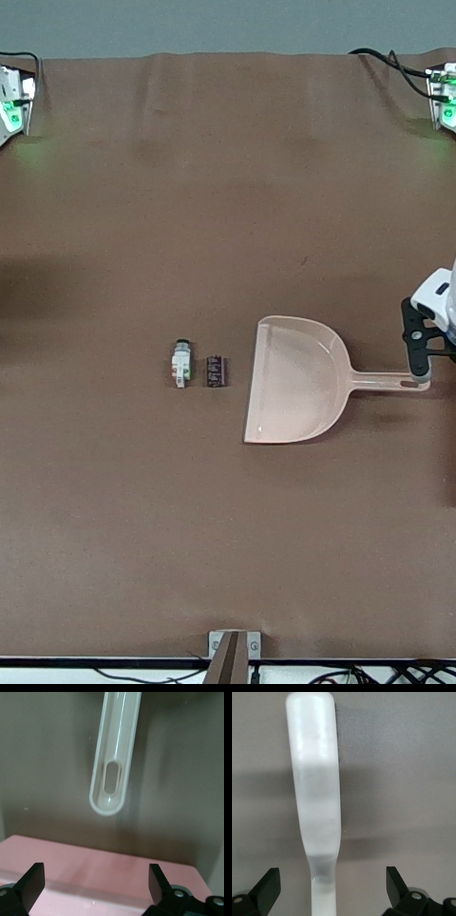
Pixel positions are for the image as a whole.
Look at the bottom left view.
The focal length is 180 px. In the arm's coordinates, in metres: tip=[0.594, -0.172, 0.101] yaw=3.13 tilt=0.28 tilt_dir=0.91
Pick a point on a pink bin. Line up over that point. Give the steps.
Pink bin: at (97, 871)
Where the gripper would land: (112, 827)
Error right in the image ≈ -0.013 m
Error up in the image ≈ -0.038 m
Image right, in the arm's axes = (cos(yaw), sin(yaw)) = (cos(3.13), sin(3.13)) = (-1.000, 0.012)
Image up, in the arm's axes = (-sin(yaw), cos(yaw)) = (-0.012, -1.000)
Move = error right · image right + error up · image up = -0.013 · (-1.000, 0.012) + (-0.038) · (-0.012, -1.000) = (0.013, 0.038) m
Goal = tip + move = (0.594, -0.172) + (0.013, 0.038) = (0.607, -0.134) m
Length of the move = √(0.013² + 0.038²) = 0.040 m
Lined up before moving (within 0.02 m)? 0.040 ≥ 0.02, so no
